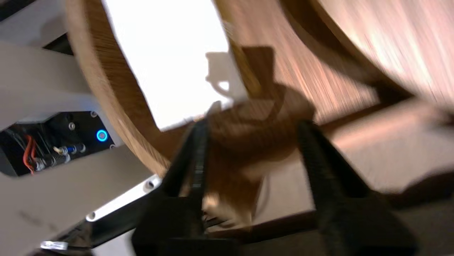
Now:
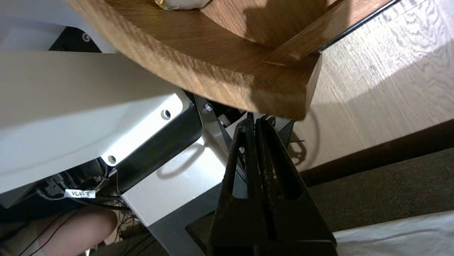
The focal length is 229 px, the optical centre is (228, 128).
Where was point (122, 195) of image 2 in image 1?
[92, 249]
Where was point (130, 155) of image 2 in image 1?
[110, 213]
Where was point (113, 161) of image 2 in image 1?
[92, 217]
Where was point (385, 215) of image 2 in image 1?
out of view
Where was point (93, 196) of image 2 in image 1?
[60, 246]
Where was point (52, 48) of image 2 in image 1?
[59, 113]
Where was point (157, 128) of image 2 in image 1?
[140, 195]
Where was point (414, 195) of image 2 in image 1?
out of view
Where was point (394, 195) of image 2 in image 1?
out of view
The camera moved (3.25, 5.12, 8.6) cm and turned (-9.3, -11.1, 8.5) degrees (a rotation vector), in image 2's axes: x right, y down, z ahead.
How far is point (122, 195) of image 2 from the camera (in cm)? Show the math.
Same point in image 1: (92, 249)
Lens distortion: small
With the camera's turn undone = (92, 249) rotated by (9.3, 11.1, -8.5) degrees = (167, 210)
Parallax in x = 167 - 122 = 45 px
Pixels from centre = 167 - 228 = -61 px
Depth = (focal length * move right - pixels from centre * move ahead) / parallax = (229 * 3.25 - (-61) * 8.6) / 45 = (744.25 - (-524.6)) / 45 = 1268.85 / 45 = 28.2 cm
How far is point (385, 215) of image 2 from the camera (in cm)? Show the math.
Same point in image 1: out of view, so can't triangulate
Estimated depth ~ 43.1 cm
